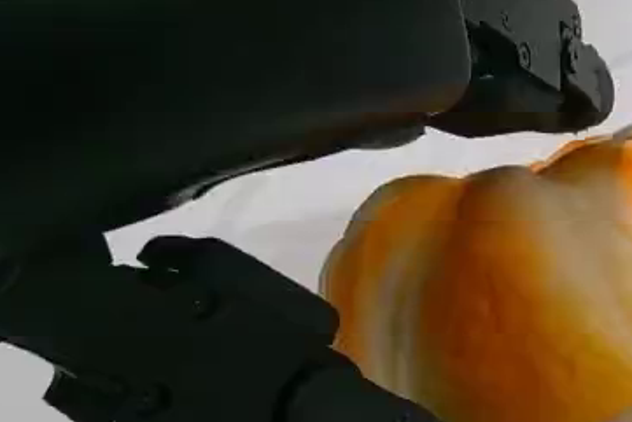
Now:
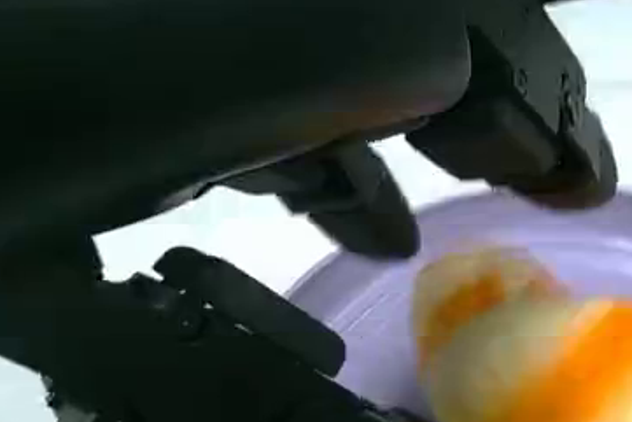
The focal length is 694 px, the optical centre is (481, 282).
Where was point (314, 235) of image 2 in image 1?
out of view
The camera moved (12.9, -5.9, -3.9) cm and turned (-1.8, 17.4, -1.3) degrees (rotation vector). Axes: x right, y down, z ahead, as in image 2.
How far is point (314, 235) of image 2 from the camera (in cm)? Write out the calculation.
Same point in image 1: out of view, so can't triangulate
Estimated depth ≈ 29.7 cm
